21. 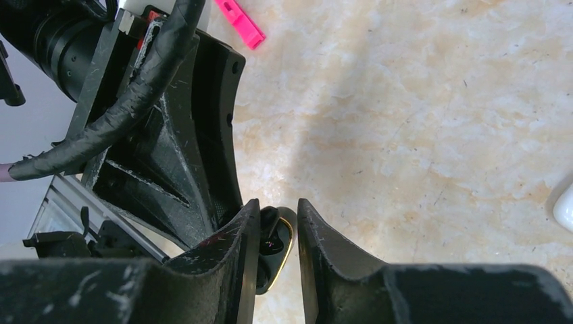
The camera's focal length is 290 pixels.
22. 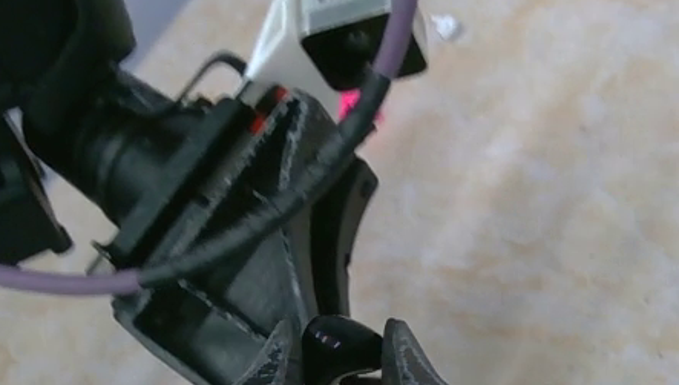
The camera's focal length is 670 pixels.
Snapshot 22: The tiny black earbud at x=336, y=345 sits 0.14 meters from the camera.
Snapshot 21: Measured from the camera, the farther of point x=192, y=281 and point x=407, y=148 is point x=407, y=148.
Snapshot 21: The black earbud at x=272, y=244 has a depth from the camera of 0.16 meters.
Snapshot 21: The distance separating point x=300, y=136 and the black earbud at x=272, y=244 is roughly 0.23 meters.
